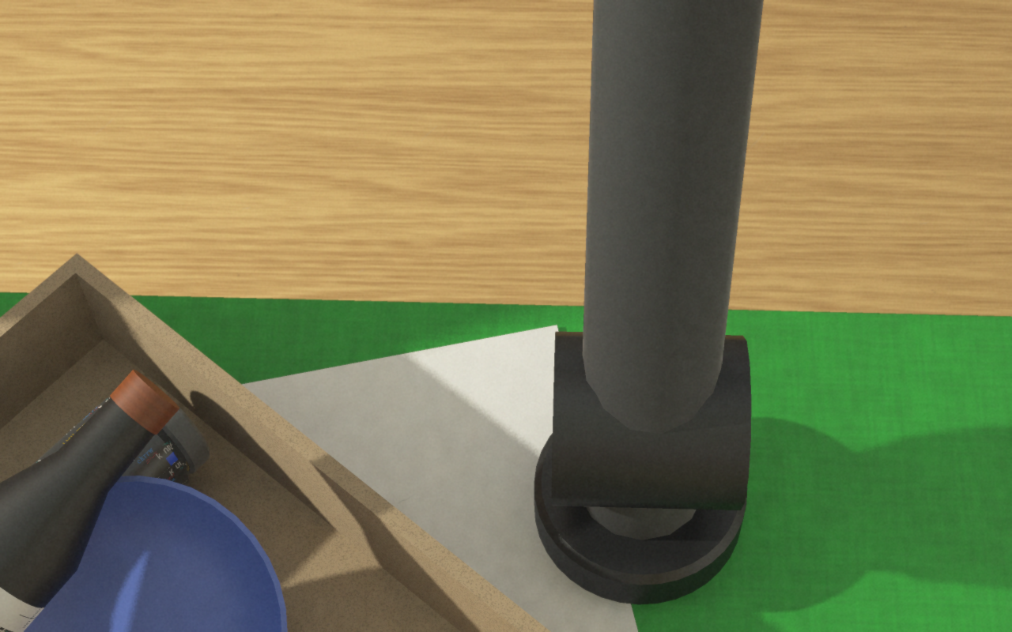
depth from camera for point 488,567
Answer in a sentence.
The camera sees point 488,567 at a depth of 94.9 centimeters.
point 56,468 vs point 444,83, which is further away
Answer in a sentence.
Ranking point 56,468 and point 444,83 by depth, the farther comes out as point 444,83.
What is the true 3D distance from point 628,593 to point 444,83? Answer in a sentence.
Measured point to point, point 628,593 and point 444,83 are 109.4 centimeters apart.
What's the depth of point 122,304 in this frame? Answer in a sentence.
The distance from the camera to point 122,304 is 95.6 centimeters.
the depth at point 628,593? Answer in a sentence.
Measured from the camera, point 628,593 is 92.1 centimeters away.
